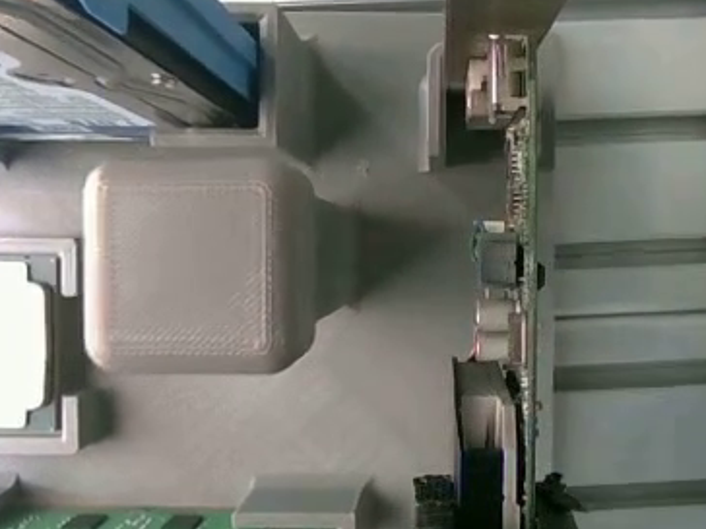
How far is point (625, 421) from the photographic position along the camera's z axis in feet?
0.775

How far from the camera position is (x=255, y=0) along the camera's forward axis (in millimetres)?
249

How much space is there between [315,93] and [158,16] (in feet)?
0.343

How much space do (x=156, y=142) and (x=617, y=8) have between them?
0.146 metres

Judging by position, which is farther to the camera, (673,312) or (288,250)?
(673,312)

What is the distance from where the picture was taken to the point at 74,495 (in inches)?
9.87

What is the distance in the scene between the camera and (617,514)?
0.775ft

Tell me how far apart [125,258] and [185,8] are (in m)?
0.069

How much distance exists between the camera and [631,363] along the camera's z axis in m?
0.236

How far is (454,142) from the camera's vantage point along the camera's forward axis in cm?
21.7

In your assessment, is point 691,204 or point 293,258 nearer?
point 293,258

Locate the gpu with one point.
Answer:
[509,241]

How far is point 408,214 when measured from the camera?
0.239 metres

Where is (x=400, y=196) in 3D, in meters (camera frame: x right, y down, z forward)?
(0.015, -0.021, 0.239)

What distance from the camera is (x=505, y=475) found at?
0.133m

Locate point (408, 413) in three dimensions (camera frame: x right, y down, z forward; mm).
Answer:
(18, 47, 239)

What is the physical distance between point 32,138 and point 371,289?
0.108m

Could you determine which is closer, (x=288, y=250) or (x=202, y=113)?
(x=288, y=250)
